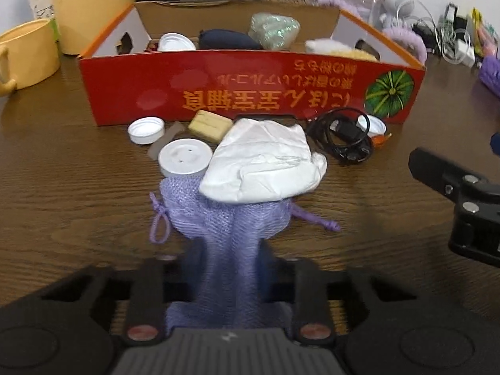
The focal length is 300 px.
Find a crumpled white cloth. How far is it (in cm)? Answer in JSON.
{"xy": [264, 162], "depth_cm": 18.4}
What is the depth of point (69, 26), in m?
0.358
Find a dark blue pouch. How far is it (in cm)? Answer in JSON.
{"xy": [229, 40], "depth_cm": 28.1}
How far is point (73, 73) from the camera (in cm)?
34.9
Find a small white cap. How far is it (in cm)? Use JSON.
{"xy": [146, 130], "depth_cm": 23.3}
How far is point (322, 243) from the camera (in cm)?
17.8
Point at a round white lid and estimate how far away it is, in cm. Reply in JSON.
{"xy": [185, 157], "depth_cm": 21.6}
